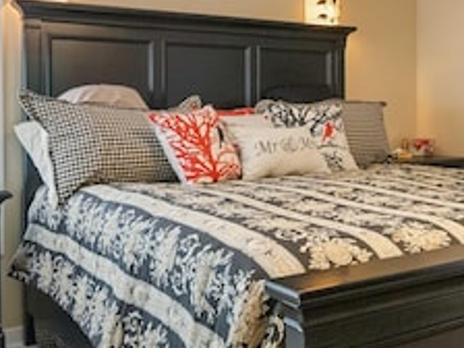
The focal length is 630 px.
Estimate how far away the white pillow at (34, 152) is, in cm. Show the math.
Edge pixels: (15, 124), (55, 189)
Real size ≈ 36.0 cm
Apparent size = sqrt((55 - 15)^2 + (189 - 124)^2) = 76 px
Depth = focal length * real size / apparent size = 630 * 36.0 / 76 = 298.4 cm
